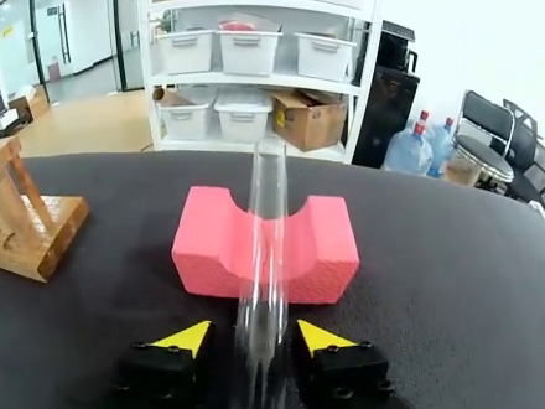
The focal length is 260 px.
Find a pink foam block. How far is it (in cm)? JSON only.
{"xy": [212, 250], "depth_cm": 10.8}
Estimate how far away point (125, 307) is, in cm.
12.1
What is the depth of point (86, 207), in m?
0.163
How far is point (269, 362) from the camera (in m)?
0.087
